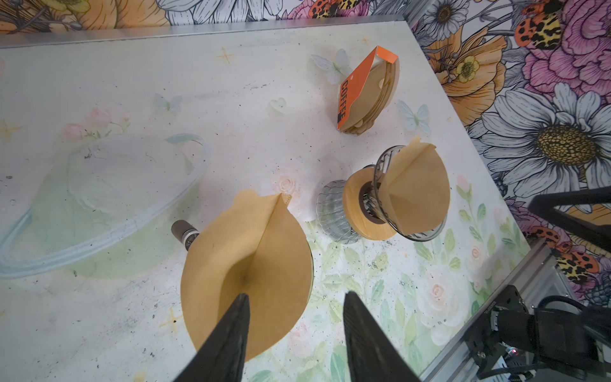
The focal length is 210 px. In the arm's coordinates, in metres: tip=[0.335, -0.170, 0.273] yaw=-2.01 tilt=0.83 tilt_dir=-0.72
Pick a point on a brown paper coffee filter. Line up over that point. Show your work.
Brown paper coffee filter: pixel (249, 255)
Where the gripper would land: (261, 285)
Gap right in the image ≈ -0.011 m
Gap up in the image ≈ 0.024 m
Image right, in the arm's axes = (cos(yaw), sin(yaw)) = (cos(-2.01), sin(-2.01)) = (-0.425, -0.905)
Image up, in the arm's axes = (-sin(yaw), cos(yaw)) = (0.905, -0.425)
Move = gap right · image right + gap up · image up = -0.011 · (-0.425, -0.905) + 0.024 · (0.905, -0.425) = (0.026, 0.000) m
New position = tip + move = (0.335, -0.170) + (0.026, 0.000) = (0.361, -0.170) m
Length of the move = √(0.026² + 0.000²) = 0.026 m
Lined up before the move (within 0.02 m)? 0.026 ≥ 0.02, so no
